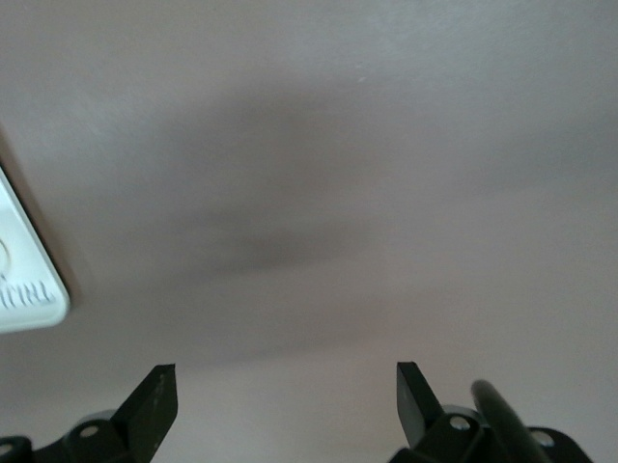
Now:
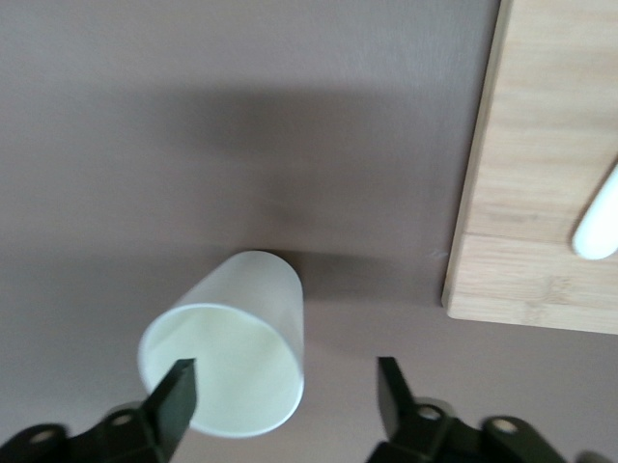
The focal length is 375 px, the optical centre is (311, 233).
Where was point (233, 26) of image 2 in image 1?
[516, 65]
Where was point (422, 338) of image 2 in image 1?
out of view
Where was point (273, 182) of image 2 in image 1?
[554, 165]
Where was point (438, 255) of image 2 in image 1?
out of view
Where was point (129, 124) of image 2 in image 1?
[440, 157]
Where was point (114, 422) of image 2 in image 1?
on the gripper
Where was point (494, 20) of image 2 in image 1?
out of view
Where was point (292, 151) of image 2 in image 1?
[567, 138]
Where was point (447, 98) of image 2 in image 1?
out of view
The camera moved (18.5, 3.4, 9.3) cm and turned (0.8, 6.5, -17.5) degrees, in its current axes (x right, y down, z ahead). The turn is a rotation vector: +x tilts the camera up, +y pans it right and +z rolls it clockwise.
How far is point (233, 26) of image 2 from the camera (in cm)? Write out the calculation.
In image 1: (516, 65)
Lens distortion: small
Without the rotation = (516, 65) rotated by (-0.8, -6.5, 17.5) degrees = (500, 139)
Shift in x = 500 - 233 = 267 px
Pixels from centre = 500 - 311 = 189 px
Depth = (focal length · move right - pixels from centre · move ahead) / shift = (375 · 18.5 - 189 · 9.3) / 267 = (6937.5 - 1757.7) / 267 = 5179.8 / 267 = 19.4 cm
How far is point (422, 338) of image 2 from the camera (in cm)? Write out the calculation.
In image 1: out of view, so can't triangulate
Estimated depth ≈ 24.5 cm
